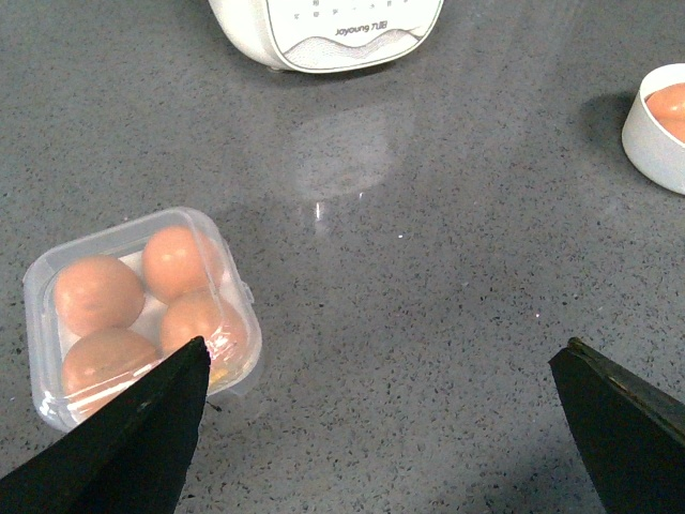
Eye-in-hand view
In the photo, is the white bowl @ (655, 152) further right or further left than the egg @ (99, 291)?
Right

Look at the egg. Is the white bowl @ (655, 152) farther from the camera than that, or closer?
Farther

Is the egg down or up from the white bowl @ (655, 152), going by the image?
Down

